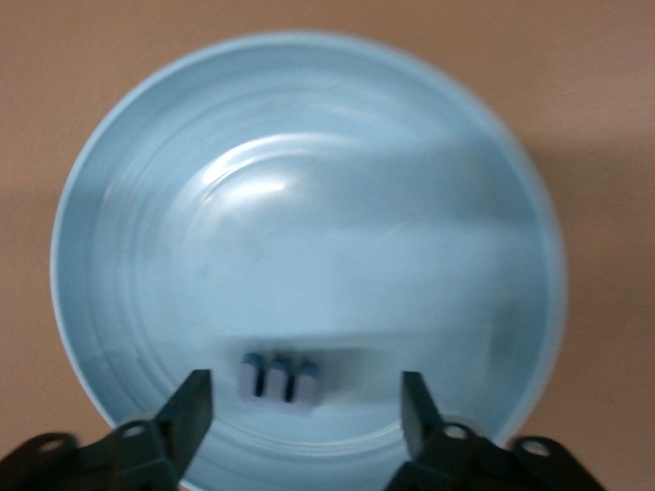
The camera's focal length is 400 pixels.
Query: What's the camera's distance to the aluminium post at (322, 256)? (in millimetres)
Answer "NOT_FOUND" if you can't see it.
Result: NOT_FOUND
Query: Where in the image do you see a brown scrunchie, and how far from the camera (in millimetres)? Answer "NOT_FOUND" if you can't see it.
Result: NOT_FOUND
